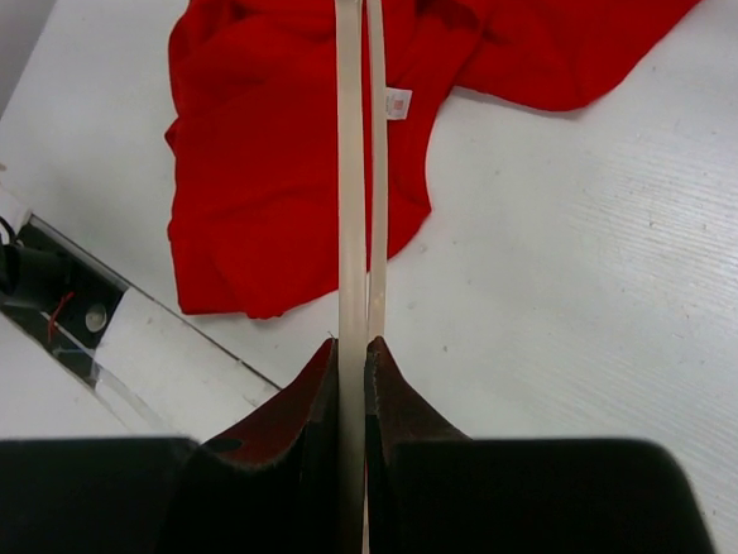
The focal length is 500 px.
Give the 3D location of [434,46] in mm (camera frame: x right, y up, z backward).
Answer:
(52, 184, -397)

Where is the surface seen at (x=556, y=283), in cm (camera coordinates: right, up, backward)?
(13.5, -0.5, -35.7)

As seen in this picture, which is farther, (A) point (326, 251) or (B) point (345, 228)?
(A) point (326, 251)

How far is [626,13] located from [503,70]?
0.310 ft

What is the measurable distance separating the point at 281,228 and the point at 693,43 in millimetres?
332

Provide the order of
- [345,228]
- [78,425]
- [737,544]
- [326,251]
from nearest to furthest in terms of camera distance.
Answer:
1. [345,228]
2. [737,544]
3. [326,251]
4. [78,425]

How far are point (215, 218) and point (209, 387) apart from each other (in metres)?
0.157

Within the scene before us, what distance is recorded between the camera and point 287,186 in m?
0.414

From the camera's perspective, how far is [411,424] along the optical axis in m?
0.084

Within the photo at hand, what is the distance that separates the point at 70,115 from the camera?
0.615m

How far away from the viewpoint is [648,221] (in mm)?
339

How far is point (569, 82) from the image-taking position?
0.363 meters

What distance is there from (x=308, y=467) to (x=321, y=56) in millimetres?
405

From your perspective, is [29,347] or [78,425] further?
[29,347]

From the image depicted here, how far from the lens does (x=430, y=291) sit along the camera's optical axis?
39.4 centimetres

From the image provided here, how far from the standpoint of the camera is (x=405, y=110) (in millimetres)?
406

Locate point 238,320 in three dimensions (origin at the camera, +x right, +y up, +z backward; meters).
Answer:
(-0.121, -0.040, -0.463)

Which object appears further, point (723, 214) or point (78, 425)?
point (78, 425)

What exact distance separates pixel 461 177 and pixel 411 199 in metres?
0.044

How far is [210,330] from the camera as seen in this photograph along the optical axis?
0.474 meters

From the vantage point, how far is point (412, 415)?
0.288 ft

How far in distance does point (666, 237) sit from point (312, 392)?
320 mm

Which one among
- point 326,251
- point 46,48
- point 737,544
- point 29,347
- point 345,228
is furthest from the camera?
point 46,48
